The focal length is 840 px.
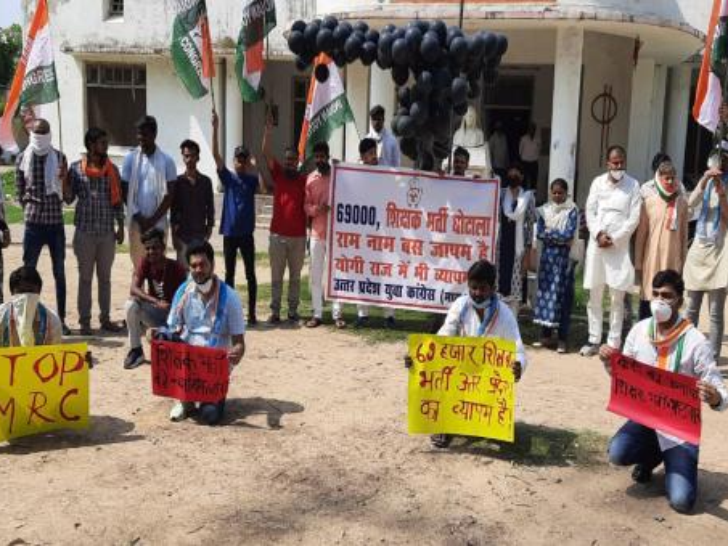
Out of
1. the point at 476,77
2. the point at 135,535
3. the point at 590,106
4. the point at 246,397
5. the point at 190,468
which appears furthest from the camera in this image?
the point at 590,106

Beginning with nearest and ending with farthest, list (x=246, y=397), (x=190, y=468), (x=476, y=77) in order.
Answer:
1. (x=190, y=468)
2. (x=246, y=397)
3. (x=476, y=77)

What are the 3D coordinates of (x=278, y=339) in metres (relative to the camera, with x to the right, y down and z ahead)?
(-0.79, 0.62, 7.84)

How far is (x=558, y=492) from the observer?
178 inches

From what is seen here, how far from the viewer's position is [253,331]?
8149 mm

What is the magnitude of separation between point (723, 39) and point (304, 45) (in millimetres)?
3519

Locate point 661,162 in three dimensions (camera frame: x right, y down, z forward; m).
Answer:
(2.59, -0.96, 7.21)

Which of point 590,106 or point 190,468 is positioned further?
point 590,106

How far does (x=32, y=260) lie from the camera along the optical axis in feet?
25.0

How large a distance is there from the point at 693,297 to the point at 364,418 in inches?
124

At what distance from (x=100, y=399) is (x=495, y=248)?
344cm

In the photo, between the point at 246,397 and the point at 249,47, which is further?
the point at 249,47

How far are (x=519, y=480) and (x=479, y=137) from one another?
8.08 meters

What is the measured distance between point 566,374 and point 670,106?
11385 mm

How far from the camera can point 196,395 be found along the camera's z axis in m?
5.37

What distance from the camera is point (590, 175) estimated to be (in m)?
14.2

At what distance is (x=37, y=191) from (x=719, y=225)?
229 inches

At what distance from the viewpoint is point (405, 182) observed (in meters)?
7.46

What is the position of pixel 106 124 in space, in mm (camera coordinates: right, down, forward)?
(-5938, -3438, 19734)

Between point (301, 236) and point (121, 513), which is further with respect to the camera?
point (301, 236)

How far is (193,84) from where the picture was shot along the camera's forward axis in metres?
7.93

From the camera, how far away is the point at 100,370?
262 inches

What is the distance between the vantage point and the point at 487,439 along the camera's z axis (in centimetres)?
524
